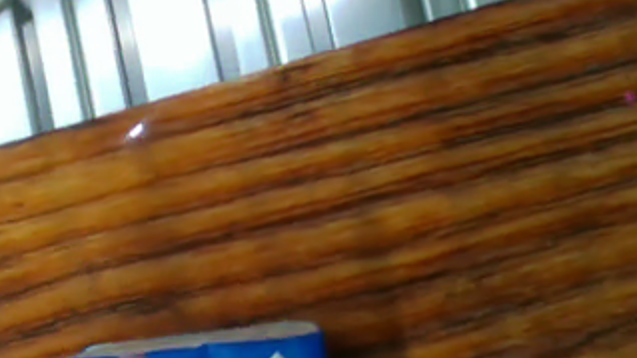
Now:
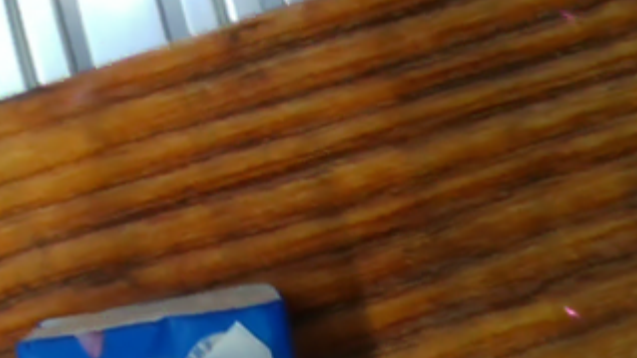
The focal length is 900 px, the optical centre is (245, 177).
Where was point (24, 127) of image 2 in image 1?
[80, 156]
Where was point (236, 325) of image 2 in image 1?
[276, 355]
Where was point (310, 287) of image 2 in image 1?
[352, 326]
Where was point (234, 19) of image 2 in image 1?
[285, 61]
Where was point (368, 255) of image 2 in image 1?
[410, 297]
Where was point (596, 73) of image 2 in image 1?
out of view
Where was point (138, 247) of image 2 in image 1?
[183, 277]
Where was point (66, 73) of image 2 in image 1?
[122, 106]
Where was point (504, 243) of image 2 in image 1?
[548, 291]
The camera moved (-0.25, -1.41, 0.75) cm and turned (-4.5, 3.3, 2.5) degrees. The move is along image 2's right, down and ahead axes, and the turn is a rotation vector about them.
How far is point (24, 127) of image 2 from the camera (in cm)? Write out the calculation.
Same point in image 1: (80, 156)
Lens distortion: small
Corrected for the turn = (80, 156) rotated by (4.5, -3.3, -2.5) degrees = (23, 93)
Parallax in y = 93 - 127 = -34 px
Pixels from centre = 93 - 177 = -84 px
Depth = (focal length × move down - pixels from centre × move ahead) / parallax = (900 × (-1.41) - (-84) × 0.75) / (-34) = (-1269 - (-63)) / (-34) = -1206 / (-34) = 35.5 cm
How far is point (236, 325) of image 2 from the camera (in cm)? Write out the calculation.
Same point in image 1: (276, 355)
Lens distortion: small
Corrected for the turn = (276, 355) rotated by (4.5, -3.3, -2.5) degrees = (230, 282)
Parallax in y = 282 - 325 = -43 px
Pixels from centre = 282 - 177 = 105 px
Depth = (focal length × move down - pixels from centre × move ahead) / parallax = (900 × (-1.41) - 105 × 0.75) / (-43) = (-1269 - 78.75) / (-43) = -1347.75 / (-43) = 31.3 cm
